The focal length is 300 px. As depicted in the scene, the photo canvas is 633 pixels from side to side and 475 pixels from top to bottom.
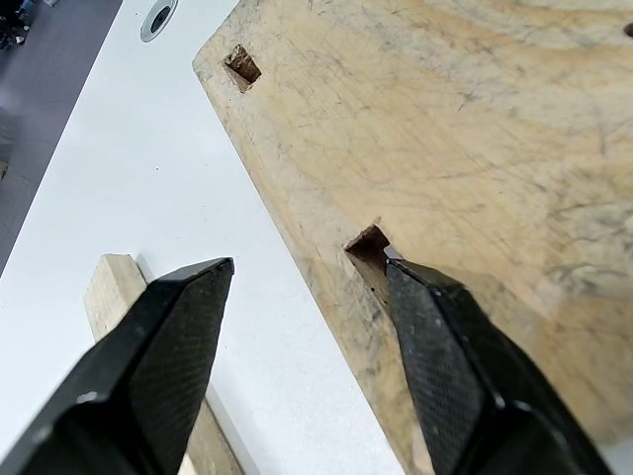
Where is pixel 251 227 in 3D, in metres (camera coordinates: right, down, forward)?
(-0.036, -0.015, 0.167)

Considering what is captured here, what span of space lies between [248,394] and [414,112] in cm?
13.8

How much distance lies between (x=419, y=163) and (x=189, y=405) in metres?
0.095

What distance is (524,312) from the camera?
78 mm

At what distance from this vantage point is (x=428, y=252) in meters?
0.092

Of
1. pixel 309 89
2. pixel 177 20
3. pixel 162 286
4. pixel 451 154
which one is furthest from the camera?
pixel 177 20

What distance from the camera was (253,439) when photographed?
135 mm

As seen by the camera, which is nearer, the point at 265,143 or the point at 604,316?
the point at 604,316

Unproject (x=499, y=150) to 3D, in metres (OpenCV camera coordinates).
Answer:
(0.053, -0.030, 0.087)

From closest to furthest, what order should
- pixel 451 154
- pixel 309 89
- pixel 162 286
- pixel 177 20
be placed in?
pixel 162 286 < pixel 451 154 < pixel 309 89 < pixel 177 20

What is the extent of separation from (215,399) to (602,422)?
14.7 centimetres

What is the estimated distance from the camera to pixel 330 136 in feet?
0.380

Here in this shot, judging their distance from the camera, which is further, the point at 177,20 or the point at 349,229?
the point at 177,20

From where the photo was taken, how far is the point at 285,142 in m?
0.126

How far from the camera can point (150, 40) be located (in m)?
0.290

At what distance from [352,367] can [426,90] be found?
9.5cm

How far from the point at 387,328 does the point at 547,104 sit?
0.288 ft

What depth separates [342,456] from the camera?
0.116 metres

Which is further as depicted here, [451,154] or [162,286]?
[451,154]

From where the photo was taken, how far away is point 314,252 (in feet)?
0.361

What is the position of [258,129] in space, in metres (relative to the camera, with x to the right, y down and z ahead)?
(-0.026, -0.056, 0.135)

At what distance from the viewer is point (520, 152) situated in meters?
0.084

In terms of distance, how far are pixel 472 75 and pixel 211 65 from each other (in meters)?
0.130
